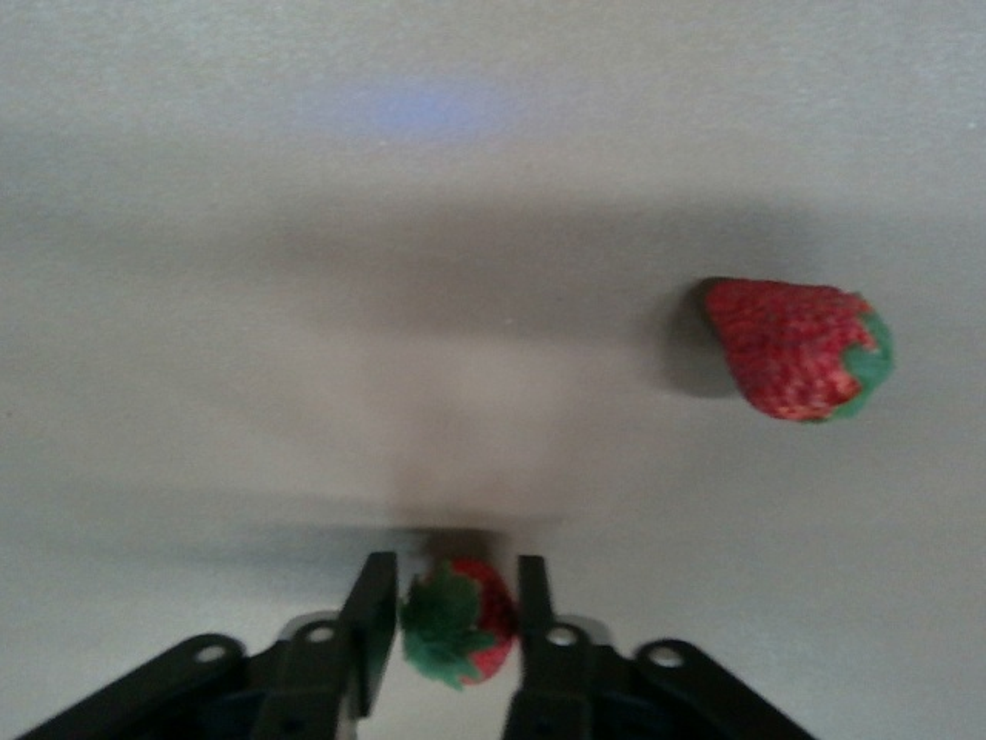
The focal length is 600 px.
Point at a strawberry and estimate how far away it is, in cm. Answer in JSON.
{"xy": [809, 350], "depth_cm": 11.9}
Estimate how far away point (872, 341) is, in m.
0.119
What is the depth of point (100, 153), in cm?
12.4
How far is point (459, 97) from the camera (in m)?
0.124
